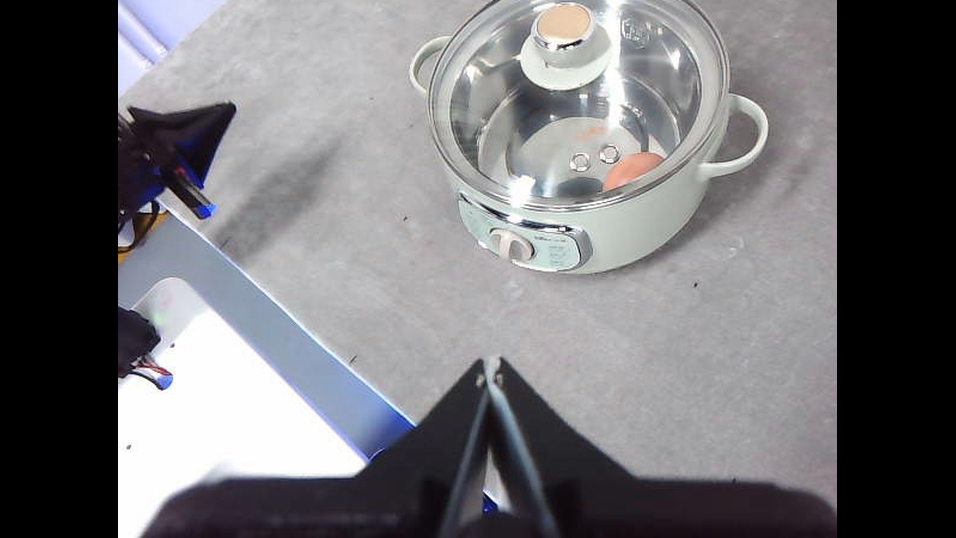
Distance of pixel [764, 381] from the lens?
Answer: It's roughly 0.438m from the lens.
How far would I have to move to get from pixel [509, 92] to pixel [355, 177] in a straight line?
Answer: It comes to 0.204m.
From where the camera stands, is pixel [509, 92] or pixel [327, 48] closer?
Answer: Pixel [509, 92], by the look of it.
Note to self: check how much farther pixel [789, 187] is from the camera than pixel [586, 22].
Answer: Looks like 0.118m.
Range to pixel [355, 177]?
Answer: The camera is 0.614m from pixel [355, 177].
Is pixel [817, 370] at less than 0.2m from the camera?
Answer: nope
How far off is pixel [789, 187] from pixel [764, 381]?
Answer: Close to 0.190m.
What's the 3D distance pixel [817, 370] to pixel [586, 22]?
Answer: Roughly 0.329m.
